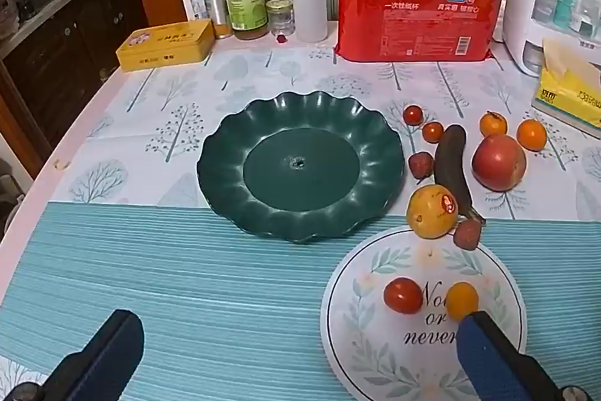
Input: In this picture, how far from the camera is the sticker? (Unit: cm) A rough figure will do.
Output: 34 cm
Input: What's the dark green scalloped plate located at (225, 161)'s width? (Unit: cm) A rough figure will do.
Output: 24 cm
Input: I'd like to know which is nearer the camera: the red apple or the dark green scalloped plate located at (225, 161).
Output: the red apple
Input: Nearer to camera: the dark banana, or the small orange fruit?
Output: the small orange fruit
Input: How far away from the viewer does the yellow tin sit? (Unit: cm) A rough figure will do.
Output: 62 cm
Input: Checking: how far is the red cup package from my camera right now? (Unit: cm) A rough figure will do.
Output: 49 cm
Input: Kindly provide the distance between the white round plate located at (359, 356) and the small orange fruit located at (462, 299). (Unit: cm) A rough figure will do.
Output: 10 cm
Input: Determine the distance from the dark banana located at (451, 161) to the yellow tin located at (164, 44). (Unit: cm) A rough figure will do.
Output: 54 cm
